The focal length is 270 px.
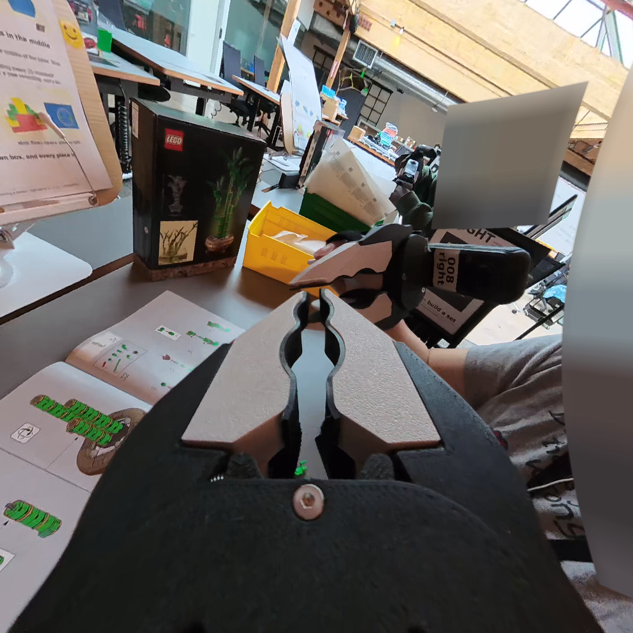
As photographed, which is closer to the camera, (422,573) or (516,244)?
(422,573)

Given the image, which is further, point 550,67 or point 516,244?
point 550,67

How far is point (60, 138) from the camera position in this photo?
1.044 feet

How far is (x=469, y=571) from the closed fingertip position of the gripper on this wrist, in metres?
0.126

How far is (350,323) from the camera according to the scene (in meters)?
0.105

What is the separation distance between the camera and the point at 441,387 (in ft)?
0.256

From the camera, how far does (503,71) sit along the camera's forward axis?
16.091ft

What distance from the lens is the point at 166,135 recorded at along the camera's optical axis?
34.8cm

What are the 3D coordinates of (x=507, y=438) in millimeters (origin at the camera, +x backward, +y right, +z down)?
(-331, 238, 152)

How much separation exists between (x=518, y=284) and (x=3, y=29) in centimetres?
52.6

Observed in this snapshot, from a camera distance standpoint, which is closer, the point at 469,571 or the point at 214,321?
the point at 469,571

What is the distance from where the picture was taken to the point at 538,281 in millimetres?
1228

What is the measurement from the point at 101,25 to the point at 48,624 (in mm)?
2746

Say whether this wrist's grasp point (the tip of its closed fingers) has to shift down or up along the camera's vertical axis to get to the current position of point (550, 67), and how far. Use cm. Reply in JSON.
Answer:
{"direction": "up", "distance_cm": 402.1}

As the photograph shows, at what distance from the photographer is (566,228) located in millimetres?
2062

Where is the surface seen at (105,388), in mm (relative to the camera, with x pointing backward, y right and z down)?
(-321, -254, 87)

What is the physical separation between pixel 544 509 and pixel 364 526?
1.155 ft

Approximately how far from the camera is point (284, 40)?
1.147 m

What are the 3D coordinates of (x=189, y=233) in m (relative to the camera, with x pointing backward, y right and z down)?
(-0.470, -0.225, -0.147)

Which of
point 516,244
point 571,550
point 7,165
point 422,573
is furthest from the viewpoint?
point 516,244

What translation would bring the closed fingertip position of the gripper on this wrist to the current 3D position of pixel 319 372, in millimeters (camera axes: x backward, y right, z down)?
(-342, 7, 119)

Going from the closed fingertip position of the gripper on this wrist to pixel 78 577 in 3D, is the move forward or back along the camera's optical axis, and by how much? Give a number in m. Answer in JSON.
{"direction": "back", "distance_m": 0.108}

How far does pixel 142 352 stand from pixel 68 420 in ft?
0.356

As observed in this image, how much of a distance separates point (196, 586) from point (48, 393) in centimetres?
37.6

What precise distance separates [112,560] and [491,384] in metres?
0.434

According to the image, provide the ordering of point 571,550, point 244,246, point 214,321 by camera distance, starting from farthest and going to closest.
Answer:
point 244,246 > point 214,321 > point 571,550

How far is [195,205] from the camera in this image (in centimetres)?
44.5
